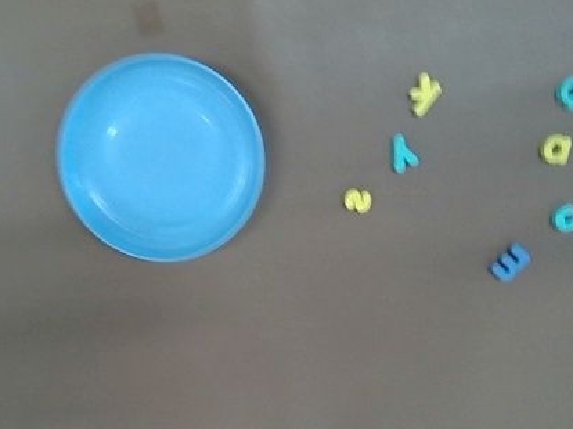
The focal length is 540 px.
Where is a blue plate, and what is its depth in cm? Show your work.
Pixel: (159, 143)
Edge pixels: (57, 157), (263, 157)
Size in the image = 263 - 57 = 206 px
Actual size ≈ 19.8 cm
Distance from the camera = focal length · actual size / size in the image = 540 · 19.8 / 206 = 51.9 cm
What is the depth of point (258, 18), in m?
0.504
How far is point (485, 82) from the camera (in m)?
0.516
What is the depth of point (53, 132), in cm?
53.3
